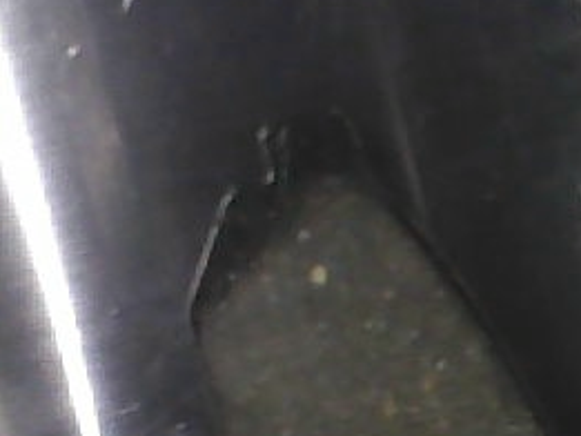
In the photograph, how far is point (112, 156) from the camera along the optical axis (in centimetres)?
13.2

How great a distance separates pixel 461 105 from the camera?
13.0cm

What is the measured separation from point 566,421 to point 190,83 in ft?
0.196

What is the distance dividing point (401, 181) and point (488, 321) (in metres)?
0.019

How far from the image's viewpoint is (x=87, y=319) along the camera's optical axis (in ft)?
0.436

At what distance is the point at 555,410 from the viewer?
0.126m

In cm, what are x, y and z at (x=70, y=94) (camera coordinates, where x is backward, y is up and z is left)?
(-13.2, 1.4, 2.6)

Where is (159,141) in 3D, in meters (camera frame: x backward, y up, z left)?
(-0.132, 0.009, 0.015)

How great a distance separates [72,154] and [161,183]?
0.011m

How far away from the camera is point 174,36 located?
132 millimetres

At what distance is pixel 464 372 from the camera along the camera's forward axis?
122 mm

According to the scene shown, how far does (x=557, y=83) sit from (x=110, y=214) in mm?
56

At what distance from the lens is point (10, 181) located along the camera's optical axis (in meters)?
0.133

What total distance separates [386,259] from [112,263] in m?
0.034

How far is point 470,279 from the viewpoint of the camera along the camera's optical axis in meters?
0.126

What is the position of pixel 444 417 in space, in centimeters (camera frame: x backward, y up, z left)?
(-12.3, -2.3, -1.7)

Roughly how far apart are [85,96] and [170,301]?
2.6 cm

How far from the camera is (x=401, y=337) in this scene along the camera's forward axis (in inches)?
4.81
